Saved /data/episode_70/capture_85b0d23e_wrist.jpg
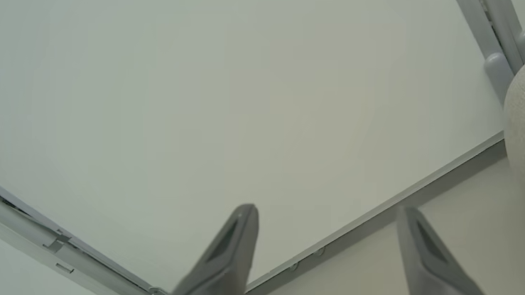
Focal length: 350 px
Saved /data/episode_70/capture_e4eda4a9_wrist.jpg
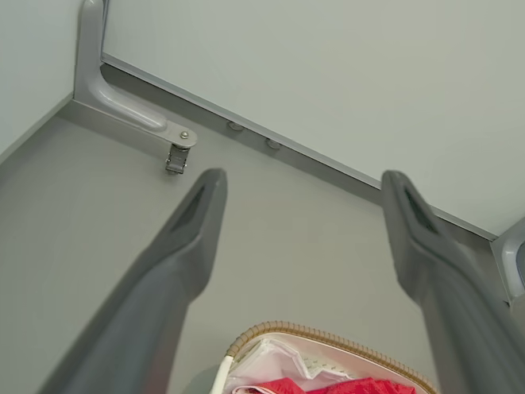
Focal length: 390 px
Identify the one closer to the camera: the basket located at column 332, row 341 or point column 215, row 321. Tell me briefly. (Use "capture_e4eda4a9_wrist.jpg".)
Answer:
Looks like the basket located at column 332, row 341.
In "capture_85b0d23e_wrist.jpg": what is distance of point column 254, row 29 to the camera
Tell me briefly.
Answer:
0.624 metres or so.
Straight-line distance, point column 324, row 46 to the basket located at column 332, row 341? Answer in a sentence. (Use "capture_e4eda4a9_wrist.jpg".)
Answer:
It's about 0.448 metres.
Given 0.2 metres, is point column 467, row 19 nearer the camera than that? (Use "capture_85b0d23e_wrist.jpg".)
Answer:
No
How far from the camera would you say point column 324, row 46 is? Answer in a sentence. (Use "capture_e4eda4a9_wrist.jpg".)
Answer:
The depth is 0.623 metres.
